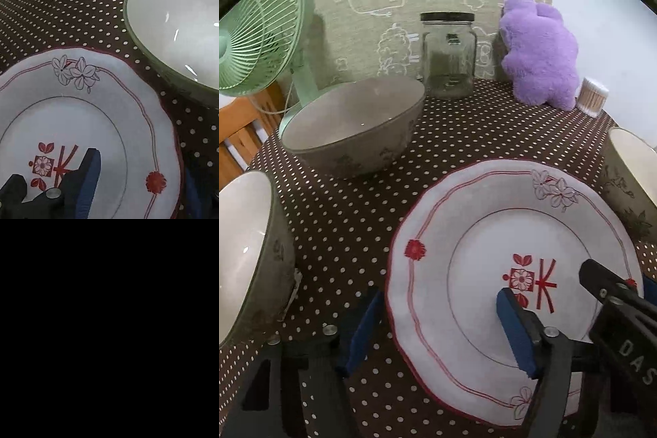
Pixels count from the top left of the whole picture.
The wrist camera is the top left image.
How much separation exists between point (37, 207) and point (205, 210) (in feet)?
0.21

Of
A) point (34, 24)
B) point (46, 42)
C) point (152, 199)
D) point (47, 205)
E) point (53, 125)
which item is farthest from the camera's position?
point (34, 24)

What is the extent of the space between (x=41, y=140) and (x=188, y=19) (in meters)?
0.14

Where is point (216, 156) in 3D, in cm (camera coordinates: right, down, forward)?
(7.0, 3.2, 12.0)

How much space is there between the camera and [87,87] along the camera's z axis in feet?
0.47

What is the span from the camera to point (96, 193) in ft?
0.41

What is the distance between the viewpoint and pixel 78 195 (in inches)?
3.13

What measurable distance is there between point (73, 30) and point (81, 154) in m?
0.14

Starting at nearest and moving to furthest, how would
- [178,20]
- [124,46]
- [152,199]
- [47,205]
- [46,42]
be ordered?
[47,205]
[152,199]
[178,20]
[124,46]
[46,42]

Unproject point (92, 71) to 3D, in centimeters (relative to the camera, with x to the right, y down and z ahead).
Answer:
(-1.2, -2.6, 13.8)

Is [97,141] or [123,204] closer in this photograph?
[123,204]

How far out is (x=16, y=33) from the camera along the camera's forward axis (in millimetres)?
234

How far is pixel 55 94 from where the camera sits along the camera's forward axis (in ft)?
0.52

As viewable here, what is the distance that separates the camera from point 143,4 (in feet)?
0.36

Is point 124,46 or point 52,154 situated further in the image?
point 124,46

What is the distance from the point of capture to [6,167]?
0.481 ft

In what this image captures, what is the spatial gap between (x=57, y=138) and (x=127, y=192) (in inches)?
2.55

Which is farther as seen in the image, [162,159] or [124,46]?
[124,46]

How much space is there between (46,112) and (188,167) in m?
0.11

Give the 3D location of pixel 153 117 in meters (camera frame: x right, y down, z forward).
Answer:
(0.024, 0.004, 0.110)

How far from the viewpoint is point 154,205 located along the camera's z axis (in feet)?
0.30

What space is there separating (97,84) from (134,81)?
0.03 metres

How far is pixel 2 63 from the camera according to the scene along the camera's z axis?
214 mm
